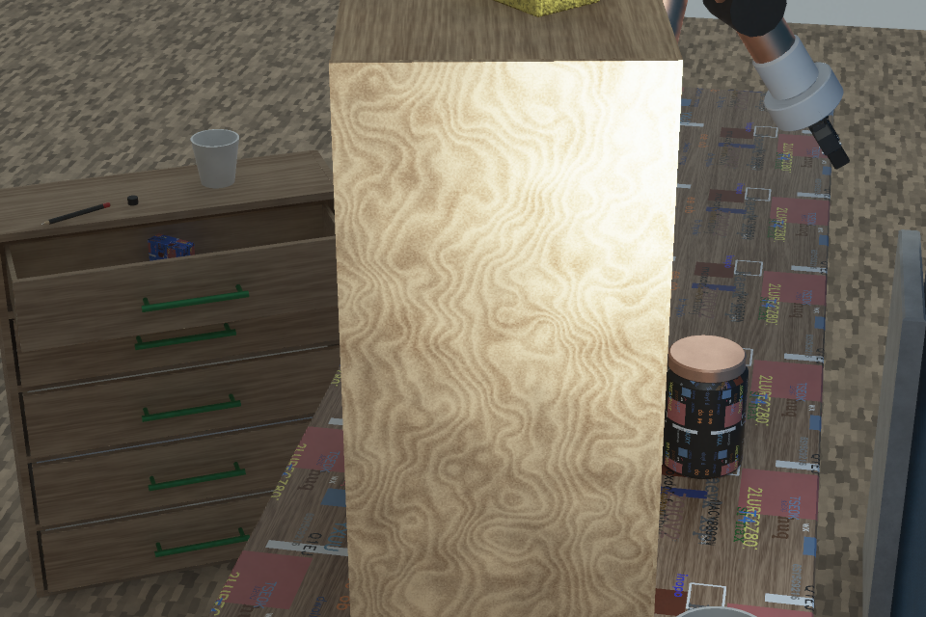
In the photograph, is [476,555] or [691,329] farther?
[691,329]

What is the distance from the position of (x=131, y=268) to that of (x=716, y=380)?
48.95 inches

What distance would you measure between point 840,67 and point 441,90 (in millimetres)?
4438

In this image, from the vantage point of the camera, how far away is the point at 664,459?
1881 millimetres

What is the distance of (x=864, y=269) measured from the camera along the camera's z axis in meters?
4.313

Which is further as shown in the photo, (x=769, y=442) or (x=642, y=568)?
(x=769, y=442)

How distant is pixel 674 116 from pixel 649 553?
0.379 meters

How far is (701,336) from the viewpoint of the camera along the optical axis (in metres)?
1.872

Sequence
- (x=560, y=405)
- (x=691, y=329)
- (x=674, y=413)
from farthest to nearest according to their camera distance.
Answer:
(x=691, y=329) → (x=674, y=413) → (x=560, y=405)

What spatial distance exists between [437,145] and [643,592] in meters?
0.429

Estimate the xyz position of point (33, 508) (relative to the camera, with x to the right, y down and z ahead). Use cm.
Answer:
(-72.0, 33.6, 309.0)

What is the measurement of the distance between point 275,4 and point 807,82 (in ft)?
14.276

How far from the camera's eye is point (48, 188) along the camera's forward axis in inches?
119.12

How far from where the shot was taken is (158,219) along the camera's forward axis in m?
2.935

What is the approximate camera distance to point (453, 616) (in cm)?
152.5

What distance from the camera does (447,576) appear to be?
1507 millimetres

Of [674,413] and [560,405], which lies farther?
[674,413]

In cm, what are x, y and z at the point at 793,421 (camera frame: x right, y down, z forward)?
(35.3, 12.1, 196.9)

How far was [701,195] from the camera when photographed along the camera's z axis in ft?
8.242

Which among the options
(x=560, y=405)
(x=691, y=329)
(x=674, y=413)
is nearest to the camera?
(x=560, y=405)

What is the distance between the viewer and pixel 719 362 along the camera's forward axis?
1822 mm

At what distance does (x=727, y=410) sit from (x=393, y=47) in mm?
651

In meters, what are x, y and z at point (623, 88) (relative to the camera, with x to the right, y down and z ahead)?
(0.115, -0.157, 1.316)
